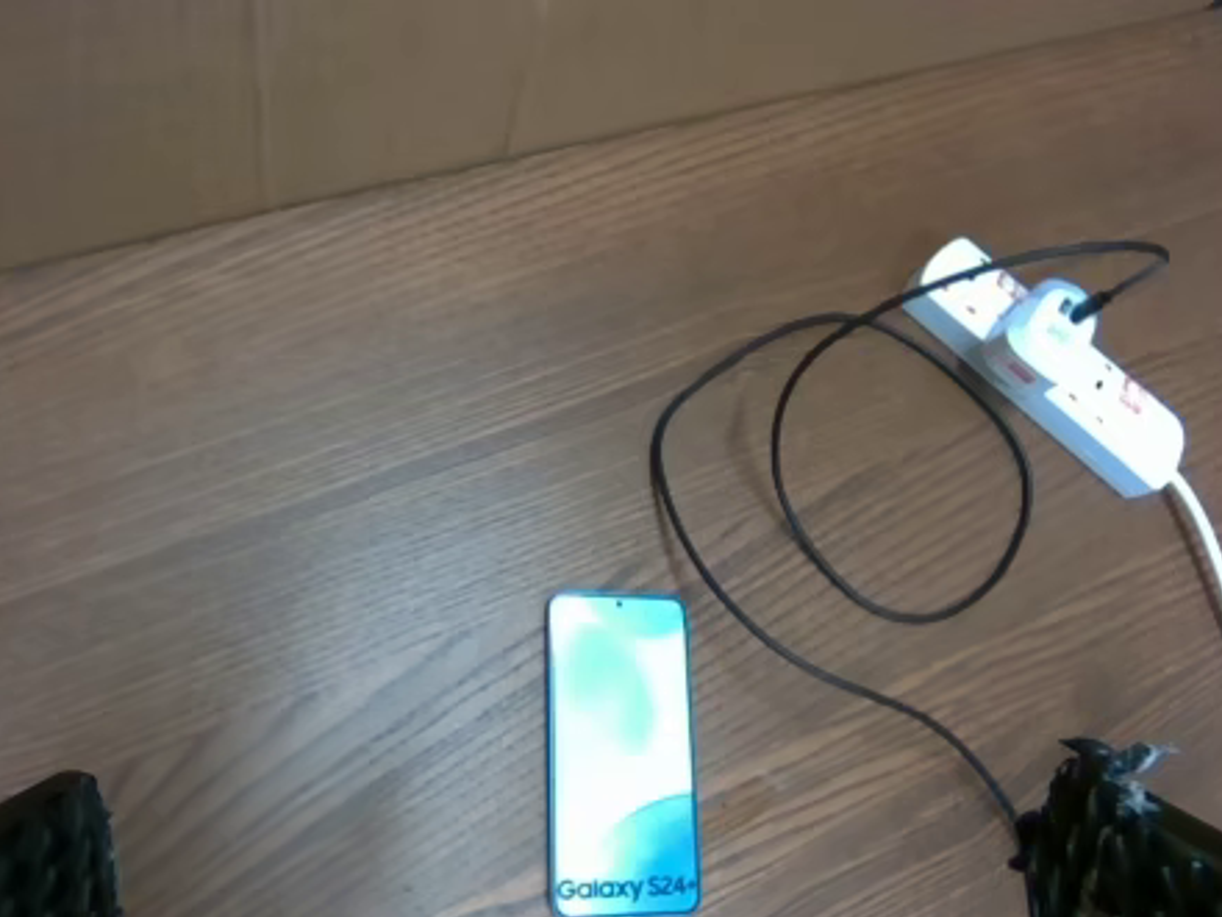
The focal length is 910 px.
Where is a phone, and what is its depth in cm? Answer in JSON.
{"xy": [623, 837], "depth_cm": 44.5}
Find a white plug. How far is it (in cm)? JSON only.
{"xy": [1006, 329], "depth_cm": 54.5}
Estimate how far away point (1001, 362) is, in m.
0.556
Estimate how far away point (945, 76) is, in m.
0.665
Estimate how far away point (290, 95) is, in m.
0.430
